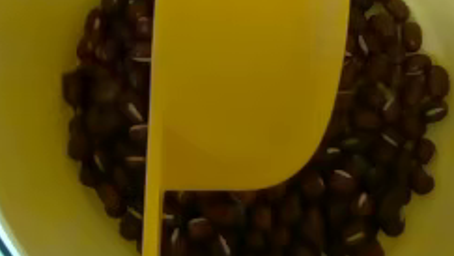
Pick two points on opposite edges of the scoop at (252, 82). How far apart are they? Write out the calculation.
Actual size ≈ 3.3 cm
Opposite edges: (151, 74), (335, 90)
Apparent size = √((335 - 151)² + (90 - 74)²) = 185 px
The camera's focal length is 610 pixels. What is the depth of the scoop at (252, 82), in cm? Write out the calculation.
Distance from the camera = focal length · actual size / apparent size = 610 · 3.3 / 185 = 10.9 cm
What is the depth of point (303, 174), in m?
0.14
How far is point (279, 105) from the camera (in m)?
0.10
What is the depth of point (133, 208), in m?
0.15
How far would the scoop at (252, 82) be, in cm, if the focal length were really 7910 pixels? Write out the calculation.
Distance from the camera = focal length · actual size / apparent size = 7910 · 3.3 / 185 = 141.1 cm
